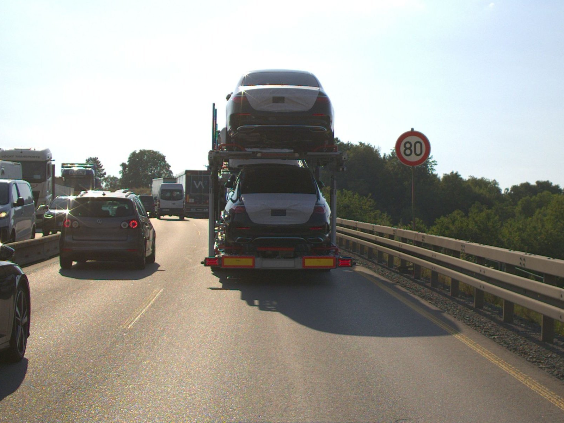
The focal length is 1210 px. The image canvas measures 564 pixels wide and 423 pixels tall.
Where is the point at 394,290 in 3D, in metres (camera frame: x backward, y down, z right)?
(-19.76, 1.28, 1.84)

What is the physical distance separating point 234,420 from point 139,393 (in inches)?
49.4

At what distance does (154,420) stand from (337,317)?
754 cm

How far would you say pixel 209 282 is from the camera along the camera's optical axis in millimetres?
20907

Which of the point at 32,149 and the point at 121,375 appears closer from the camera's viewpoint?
the point at 121,375

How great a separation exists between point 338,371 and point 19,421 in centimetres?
344

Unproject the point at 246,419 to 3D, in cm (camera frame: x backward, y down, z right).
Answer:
(-826, 141, -24)

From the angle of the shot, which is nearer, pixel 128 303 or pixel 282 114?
pixel 128 303

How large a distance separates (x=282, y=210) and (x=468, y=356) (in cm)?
854

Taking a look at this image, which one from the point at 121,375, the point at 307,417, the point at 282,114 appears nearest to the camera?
the point at 307,417

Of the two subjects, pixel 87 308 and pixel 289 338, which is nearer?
pixel 289 338

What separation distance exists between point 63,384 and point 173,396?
3.27ft

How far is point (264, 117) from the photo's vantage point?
20.0 meters

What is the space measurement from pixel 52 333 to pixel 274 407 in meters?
4.99

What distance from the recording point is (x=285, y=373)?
34.1 ft

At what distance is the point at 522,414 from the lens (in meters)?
8.54

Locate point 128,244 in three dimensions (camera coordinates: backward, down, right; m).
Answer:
(-23.65, 0.63, -3.00)

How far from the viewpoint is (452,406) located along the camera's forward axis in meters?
8.92

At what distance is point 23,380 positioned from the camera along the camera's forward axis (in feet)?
32.3

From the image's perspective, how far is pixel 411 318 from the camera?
15497 millimetres

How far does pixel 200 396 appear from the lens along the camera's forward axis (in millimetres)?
9236

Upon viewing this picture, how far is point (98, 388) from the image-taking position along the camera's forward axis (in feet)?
31.2

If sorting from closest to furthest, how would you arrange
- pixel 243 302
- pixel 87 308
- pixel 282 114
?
pixel 87 308 → pixel 243 302 → pixel 282 114
